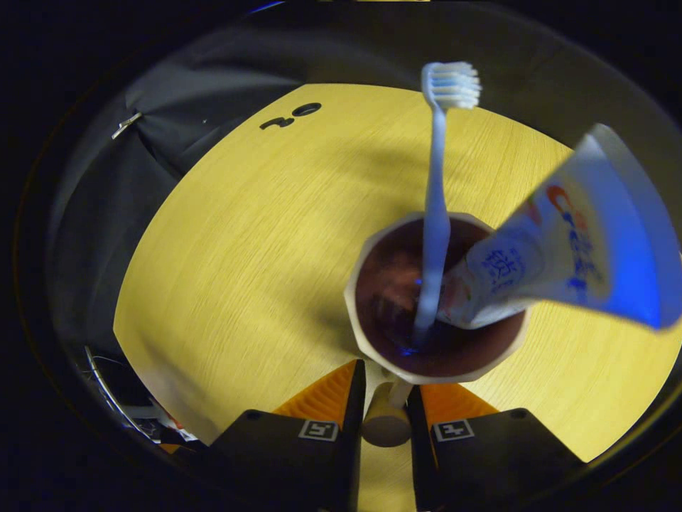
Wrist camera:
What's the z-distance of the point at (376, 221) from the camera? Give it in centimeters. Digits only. 21.9
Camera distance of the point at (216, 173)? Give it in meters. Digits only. 0.318
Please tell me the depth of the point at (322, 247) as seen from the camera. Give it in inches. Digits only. 8.7
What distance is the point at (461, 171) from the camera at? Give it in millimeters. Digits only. 220
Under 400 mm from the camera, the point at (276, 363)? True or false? true
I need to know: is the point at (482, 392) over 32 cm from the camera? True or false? false
